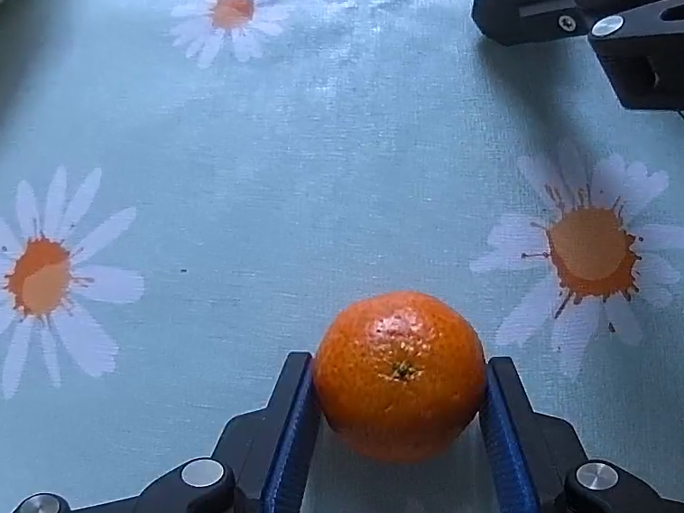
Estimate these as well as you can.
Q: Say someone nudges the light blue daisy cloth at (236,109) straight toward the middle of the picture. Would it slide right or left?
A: right
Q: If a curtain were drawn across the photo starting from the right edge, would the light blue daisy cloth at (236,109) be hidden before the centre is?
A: no
